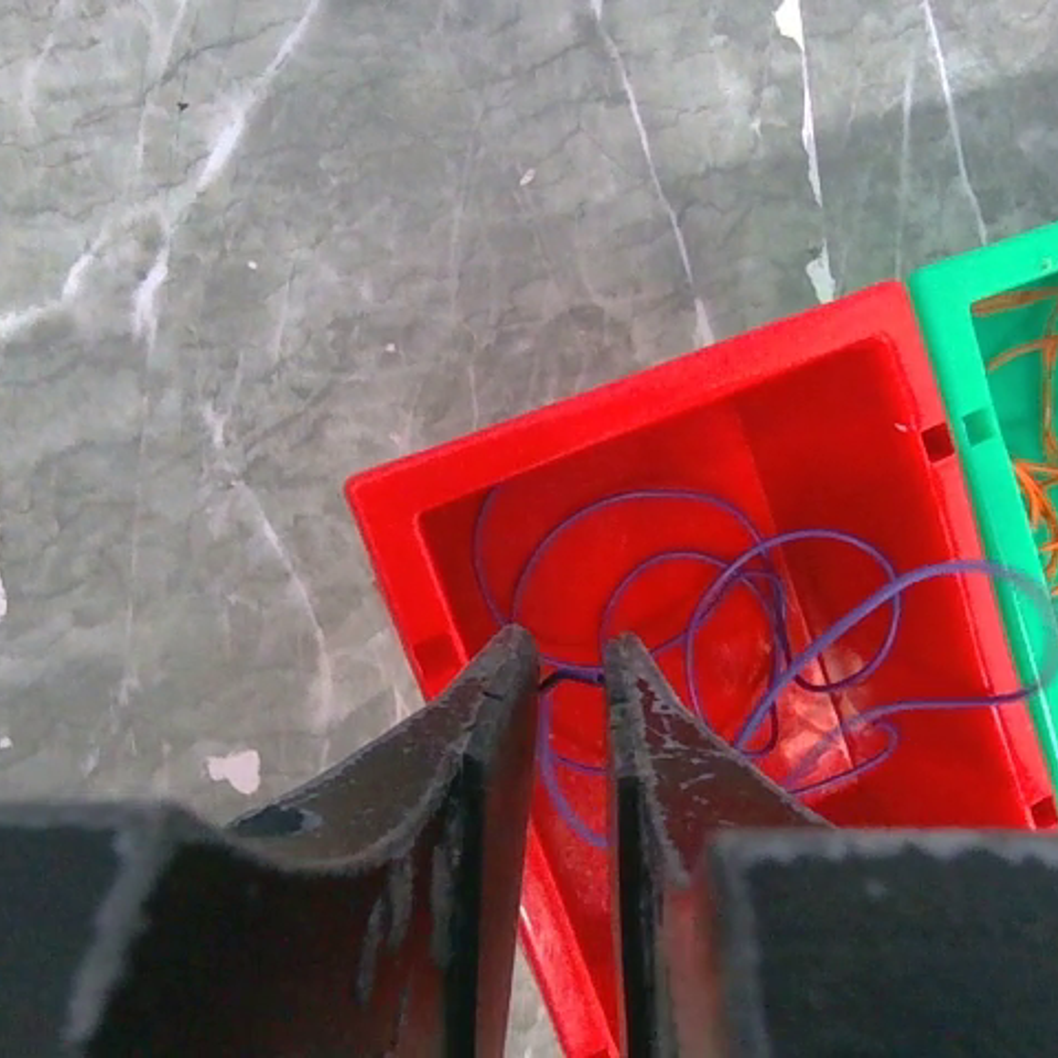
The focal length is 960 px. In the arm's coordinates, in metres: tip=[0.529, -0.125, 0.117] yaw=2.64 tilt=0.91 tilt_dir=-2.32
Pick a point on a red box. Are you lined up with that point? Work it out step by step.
Red box: at (787, 419)
Spot straight below the gripper: (468, 596)
Offset right in the image: about 0.077 m
Offset up in the image: about 0.045 m
Image right, in the arm's axes = (cos(yaw), sin(yaw)) = (cos(2.64), sin(2.64)) = (-0.877, 0.481)
Image up, in the arm's axes = (-sin(yaw), cos(yaw)) = (-0.481, -0.877)
Move = offset right * image right + offset up * image up = 0.077 * (-0.877, 0.481) + 0.045 * (-0.481, -0.877) = (-0.089, -0.002) m
Target = tip + move = (0.529, -0.125) + (-0.089, -0.002) = (0.440, -0.127) m
Length of the move = sqrt((-0.089)^2 + (-0.002)^2) = 0.089 m
Lined up (within 0.02 m)? 0.089 >= 0.02, so no
